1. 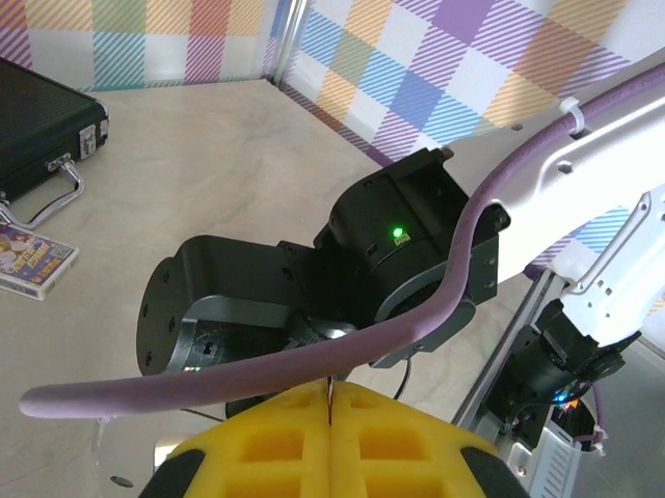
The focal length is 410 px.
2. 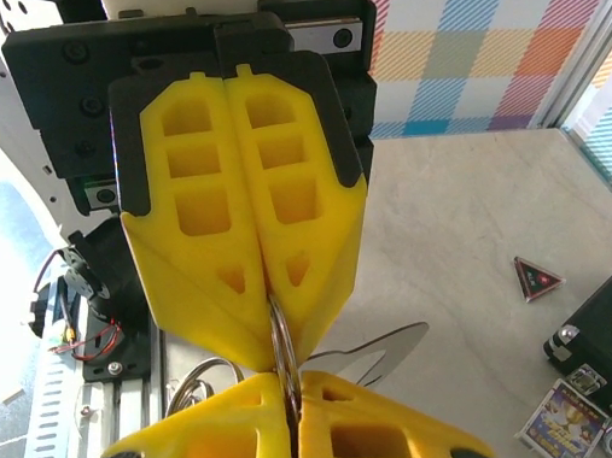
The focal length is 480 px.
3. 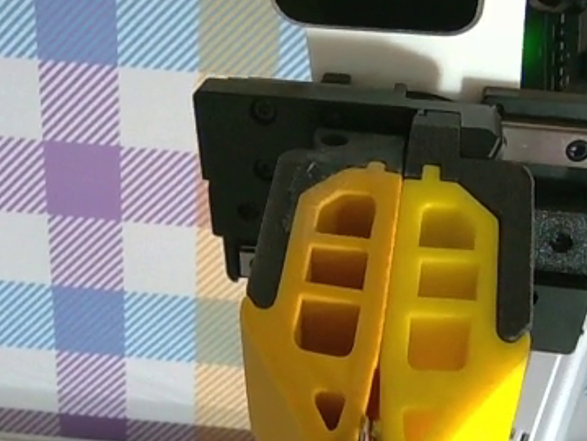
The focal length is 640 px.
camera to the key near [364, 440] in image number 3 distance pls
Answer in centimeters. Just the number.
8.8
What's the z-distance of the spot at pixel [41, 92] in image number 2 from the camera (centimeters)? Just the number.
11.7
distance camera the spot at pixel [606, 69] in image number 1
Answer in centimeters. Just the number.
62.3
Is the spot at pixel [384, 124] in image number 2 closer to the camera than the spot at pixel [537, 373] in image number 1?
No.
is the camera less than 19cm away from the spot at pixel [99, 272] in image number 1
No.
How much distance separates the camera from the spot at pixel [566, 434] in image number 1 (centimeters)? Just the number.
49.0
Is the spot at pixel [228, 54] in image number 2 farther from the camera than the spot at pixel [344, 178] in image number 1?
No.
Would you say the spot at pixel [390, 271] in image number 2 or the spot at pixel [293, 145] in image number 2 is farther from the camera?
spot at pixel [390, 271] in image number 2
